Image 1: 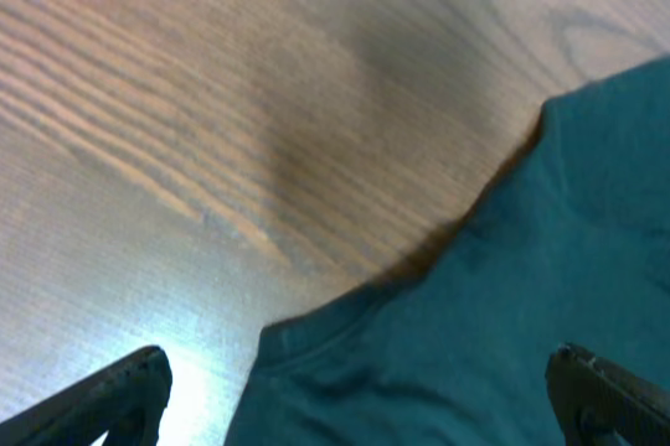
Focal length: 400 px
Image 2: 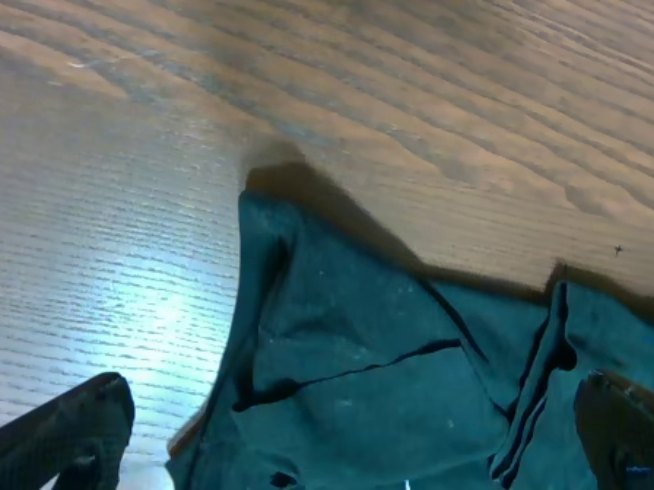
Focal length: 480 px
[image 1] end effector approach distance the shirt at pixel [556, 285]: 17 cm.
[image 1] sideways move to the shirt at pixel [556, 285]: 14 cm to the right.
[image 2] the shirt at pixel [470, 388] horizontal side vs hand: Right.
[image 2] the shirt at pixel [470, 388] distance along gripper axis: 13 cm.
